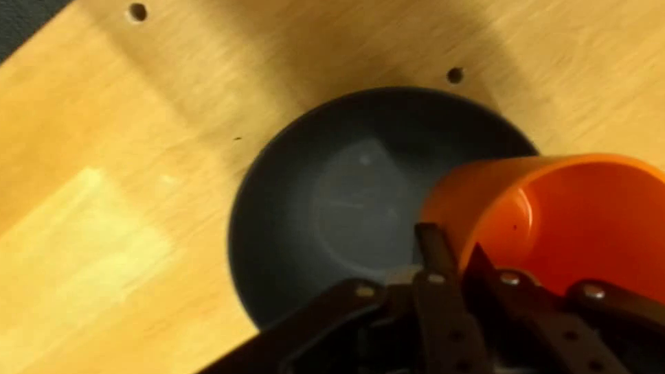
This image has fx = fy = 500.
**Question:** Taking depth into account, what's the distance between the spot at pixel (25, 344) and the spot at pixel (273, 72) (millimetres)? No need to be exact.
**Answer:** Approximately 253 mm.

**Question:** How far back from the lens is the spot at pixel (88, 139) (millimetres)? No need to be exact.
**Answer:** It's roughly 299 mm from the lens.

**Question:** From the camera, how far is the spot at pixel (273, 72) (millimetres)? No need to be exact.
**Answer:** That's 285 mm.

**Question:** Can you tell how much farther the camera is from the spot at pixel (87, 106) than from the spot at pixel (439, 358) (millimetres)? No need to be exact.
**Answer:** Just about 204 mm.

**Question:** In three-dimensional space, how far apart are the spot at pixel (87, 106) and the spot at pixel (456, 332) (millimetres)? No need to be exact.
**Answer:** 264 mm

**Question:** Please give distance of the spot at pixel (567, 304) from the spot at pixel (88, 139). Report lengths in millimetres. No need to be exact.
**Answer:** Around 273 mm.

**Question:** Which of these is closer to the viewer: the spot at pixel (25, 344) or the spot at pixel (567, 304)?
**Answer:** The spot at pixel (567, 304) is the nearer one.

